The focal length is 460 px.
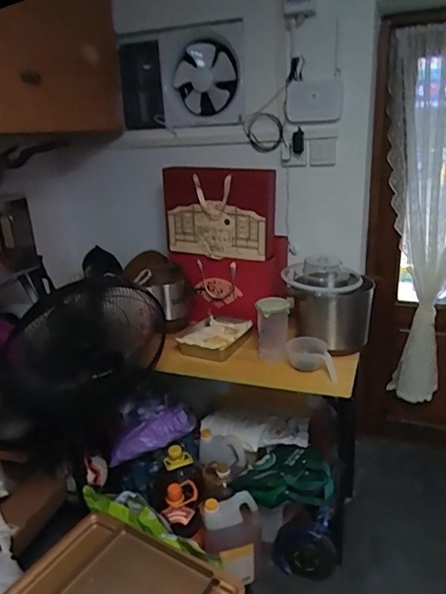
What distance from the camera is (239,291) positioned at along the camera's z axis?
1.671m

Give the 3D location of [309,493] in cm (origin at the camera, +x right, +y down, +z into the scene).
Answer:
(27.7, 62.7, 147.6)

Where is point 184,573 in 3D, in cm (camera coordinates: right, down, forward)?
(-8.9, 64.2, 107.5)

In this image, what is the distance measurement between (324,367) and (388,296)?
760mm

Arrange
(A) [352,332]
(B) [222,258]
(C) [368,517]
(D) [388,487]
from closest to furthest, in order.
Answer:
(A) [352,332]
(B) [222,258]
(C) [368,517]
(D) [388,487]

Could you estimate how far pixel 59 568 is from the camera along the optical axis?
1.111 meters

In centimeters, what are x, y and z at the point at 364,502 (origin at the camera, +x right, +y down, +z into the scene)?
(58.9, 85.6, 192.5)

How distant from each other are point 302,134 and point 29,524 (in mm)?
1562

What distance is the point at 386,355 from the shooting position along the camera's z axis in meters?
2.099

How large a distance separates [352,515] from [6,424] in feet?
4.431

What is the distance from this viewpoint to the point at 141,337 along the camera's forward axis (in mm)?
1217

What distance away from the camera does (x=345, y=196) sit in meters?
1.693

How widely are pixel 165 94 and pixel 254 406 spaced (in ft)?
3.988

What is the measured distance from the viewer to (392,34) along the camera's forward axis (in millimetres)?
1574

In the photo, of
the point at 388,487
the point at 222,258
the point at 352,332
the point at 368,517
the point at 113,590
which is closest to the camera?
the point at 113,590

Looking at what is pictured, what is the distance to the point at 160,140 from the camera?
1659 mm

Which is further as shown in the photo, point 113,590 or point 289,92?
point 289,92

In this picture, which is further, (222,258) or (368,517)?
(368,517)

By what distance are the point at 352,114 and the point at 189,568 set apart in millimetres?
1454

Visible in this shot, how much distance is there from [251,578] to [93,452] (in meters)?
0.729

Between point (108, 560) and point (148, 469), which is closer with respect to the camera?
point (108, 560)

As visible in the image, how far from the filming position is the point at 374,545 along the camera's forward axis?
1727 mm

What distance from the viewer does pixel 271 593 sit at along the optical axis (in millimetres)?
1573
